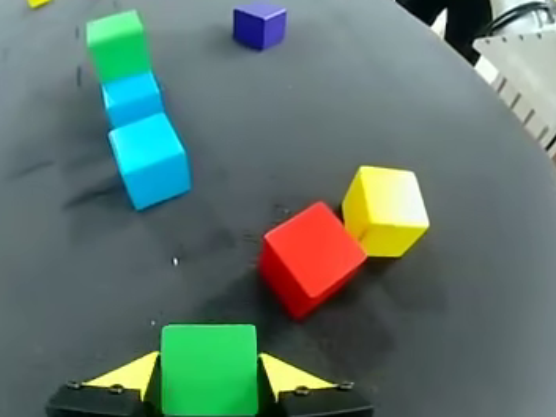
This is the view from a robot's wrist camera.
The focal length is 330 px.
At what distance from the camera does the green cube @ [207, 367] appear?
90 mm.
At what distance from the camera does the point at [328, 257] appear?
122 mm.
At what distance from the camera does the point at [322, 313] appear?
139 mm.
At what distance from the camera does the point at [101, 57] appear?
145 mm.
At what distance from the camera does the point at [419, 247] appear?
165 mm.
